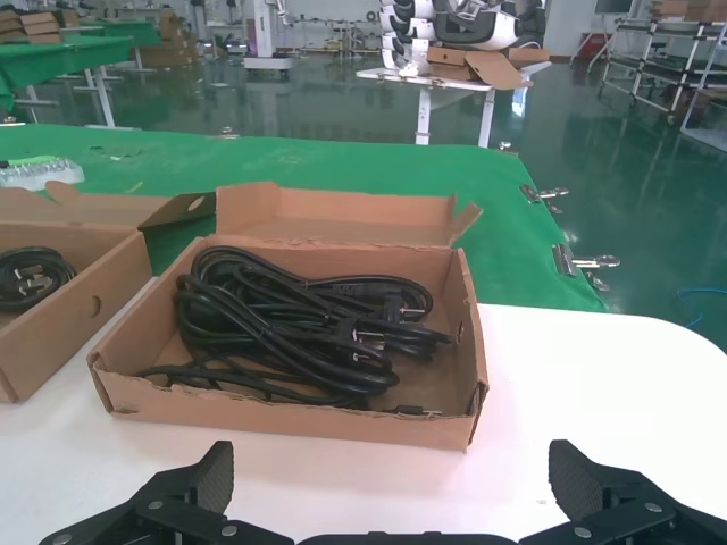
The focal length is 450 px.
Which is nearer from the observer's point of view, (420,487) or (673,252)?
(420,487)

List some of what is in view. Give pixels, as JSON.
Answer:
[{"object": "cords", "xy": [297, 324]}]

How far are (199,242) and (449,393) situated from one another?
25.5cm

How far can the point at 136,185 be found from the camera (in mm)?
680

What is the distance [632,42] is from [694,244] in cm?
369.7

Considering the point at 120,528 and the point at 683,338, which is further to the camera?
the point at 683,338

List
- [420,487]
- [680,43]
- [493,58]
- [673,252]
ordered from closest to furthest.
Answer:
[420,487] < [493,58] < [673,252] < [680,43]

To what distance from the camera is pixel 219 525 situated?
92 mm

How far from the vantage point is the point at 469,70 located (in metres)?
1.567

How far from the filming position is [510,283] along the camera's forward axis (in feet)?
1.500

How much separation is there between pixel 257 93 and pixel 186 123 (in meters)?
1.053

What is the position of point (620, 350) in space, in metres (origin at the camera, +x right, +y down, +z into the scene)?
(0.206, 0.061, 0.356)

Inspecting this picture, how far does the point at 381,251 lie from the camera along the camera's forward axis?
0.407 meters

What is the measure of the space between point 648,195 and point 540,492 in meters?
2.706

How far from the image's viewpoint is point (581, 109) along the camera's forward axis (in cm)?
412.7

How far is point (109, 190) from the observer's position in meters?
0.665

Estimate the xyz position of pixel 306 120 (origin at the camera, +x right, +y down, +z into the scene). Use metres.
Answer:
(-0.467, -1.203, 3.480)

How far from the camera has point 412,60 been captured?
1.629 metres
